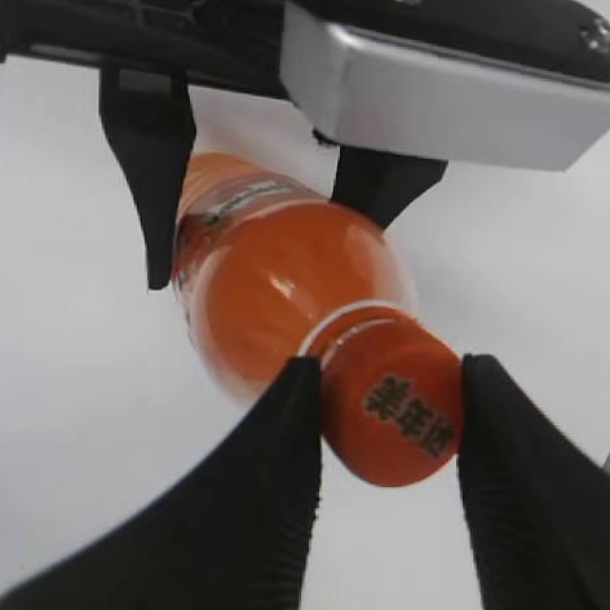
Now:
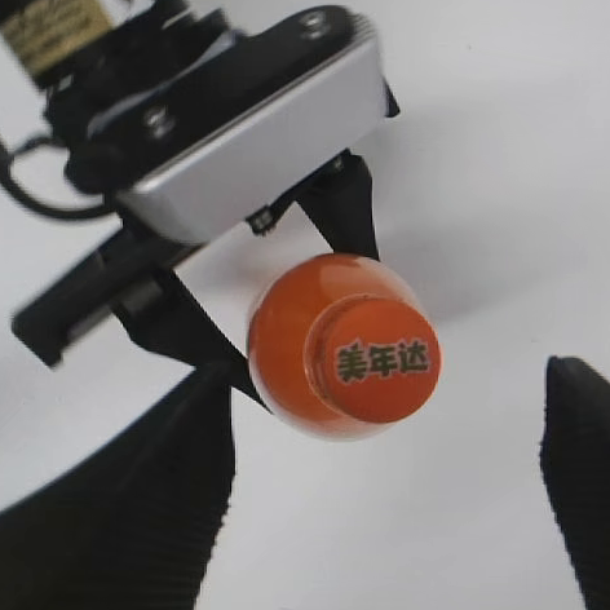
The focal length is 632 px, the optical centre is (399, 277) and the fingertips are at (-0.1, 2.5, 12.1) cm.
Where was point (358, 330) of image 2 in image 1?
[420, 373]
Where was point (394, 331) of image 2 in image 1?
[443, 402]
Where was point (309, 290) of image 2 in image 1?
[331, 242]
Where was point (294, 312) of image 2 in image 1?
[310, 256]
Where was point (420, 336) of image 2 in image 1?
[457, 419]
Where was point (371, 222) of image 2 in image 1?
[399, 212]
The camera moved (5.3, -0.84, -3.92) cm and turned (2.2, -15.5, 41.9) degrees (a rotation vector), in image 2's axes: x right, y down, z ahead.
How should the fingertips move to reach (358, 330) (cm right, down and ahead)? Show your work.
In image 1: (420, 373)
Lens distortion: small
Without the rotation = (420, 373) rotated by (-2.2, 15.5, -41.9) degrees = (655, 298)
Disparity in x = 655 - 358 = 297 px
Pixels from centre = 655 - 399 = 256 px
Depth = (focal length * move right - pixels from centre * move ahead) / disparity = (632 * 5.3 - 256 * (-3.92)) / 297 = (3349.6 - (-1003.52)) / 297 = 4353.12 / 297 = 14.7 cm
Right of the camera = (x - centre x) * depth / focal length = (358 - 399) * 14.7 / 632 = -1.0 cm
Down from the camera = (y - centre y) * depth / focal length = (330 - 277) * 14.7 / 632 = 1.2 cm
Offset = (right, down, depth) - fingertips = (-1.0, 1.2, 14.7) - (-0.1, 2.5, 12.1) = (-0.9, -1.3, 2.6) cm
Would closing now pinch that exact spot? no
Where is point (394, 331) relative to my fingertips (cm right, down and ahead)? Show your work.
In image 1: (443, 402)
Lens distortion: small
Without the rotation = (443, 402) rotated by (-2.2, 15.5, -41.9) degrees = (698, 306)
Disparity in x = 698 - 394 = 304 px
Pixels from centre = 698 - 399 = 299 px
Depth = (focal length * move right - pixels from centre * move ahead) / disparity = (632 * 5.3 - 299 * (-3.92)) / 304 = (3349.6 - (-1172.08)) / 304 = 4521.68 / 304 = 14.9 cm
Right of the camera = (x - centre x) * depth / focal length = (394 - 399) * 14.9 / 632 = -0.1 cm
Down from the camera = (y - centre y) * depth / focal length = (331 - 277) * 14.9 / 632 = 1.3 cm
Offset = (right, down, depth) - fingertips = (-0.1, 1.3, 14.9) - (-0.1, 2.5, 12.1) = (0.0, -1.2, 2.8) cm
Would closing now pinch that exact spot? no
